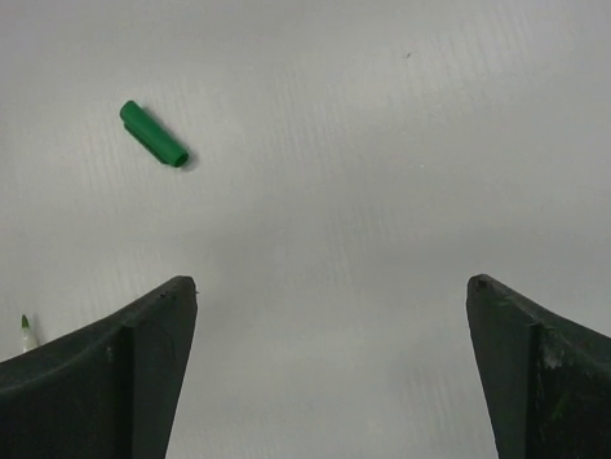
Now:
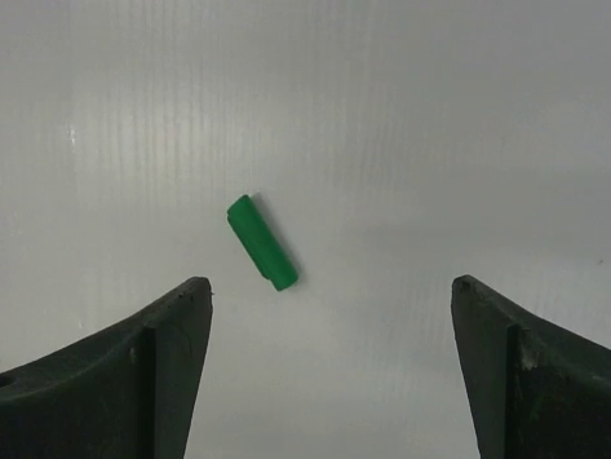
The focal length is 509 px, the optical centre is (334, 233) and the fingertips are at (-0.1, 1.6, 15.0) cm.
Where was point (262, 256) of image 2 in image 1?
[155, 142]
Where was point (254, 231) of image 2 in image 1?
[146, 127]
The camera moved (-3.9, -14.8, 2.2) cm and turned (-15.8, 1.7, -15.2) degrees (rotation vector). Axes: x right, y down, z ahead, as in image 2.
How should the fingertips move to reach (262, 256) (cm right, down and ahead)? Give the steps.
Match in image 1: (155, 142)
Lens distortion: small
Without the rotation = (155, 142) rotated by (15.8, -1.7, 15.2) degrees = (171, -69)
Disparity in y = -69 − 256 = -325 px
Pixels from centre = -69 − 233 = -302 px
Depth = (focal length × move down − pixels from centre × move ahead) / disparity = (509 × (-14.8) − (-302) × 2.2) / (-325) = (-7533.2 − (-664.4)) / (-325) = -6868.8 / (-325) = 21.1 cm
Right of the camera = (x − centre x) × depth / focal length = (262 − 334) × 21.1 / 509 = -3.0 cm
Down from the camera = (y − centre y) × depth / focal length = (256 − 233) × 21.1 / 509 = 1.0 cm
Offset = (right, down, depth) − fingertips = (-3.0, 1.0, 21.1) − (-0.1, 1.6, 15.0) = (-2.9, -0.6, 6.1) cm
Between the fingers? no
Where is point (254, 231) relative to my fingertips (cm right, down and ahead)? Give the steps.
Match in image 1: (146, 127)
Lens distortion: small
Without the rotation = (146, 127) rotated by (15.8, -1.7, 15.2) degrees = (164, -90)
Disparity in y = -90 − 231 = -321 px
Pixels from centre = -90 − 233 = -323 px
Depth = (focal length × move down − pixels from centre × move ahead) / disparity = (509 × (-14.8) − (-323) × 2.2) / (-321) = (-7533.2 − (-710.6)) / (-321) = -6822.6 / (-321) = 21.3 cm
Right of the camera = (x − centre x) × depth / focal length = (254 − 334) × 21.3 / 509 = -3.3 cm
Down from the camera = (y − centre y) × depth / focal length = (231 − 233) × 21.3 / 509 = -0.1 cm
Offset = (right, down, depth) − fingertips = (-3.3, -0.1, 21.3) − (-0.1, 1.6, 15.0) = (-3.2, -1.7, 6.3) cm
Between the fingers? no
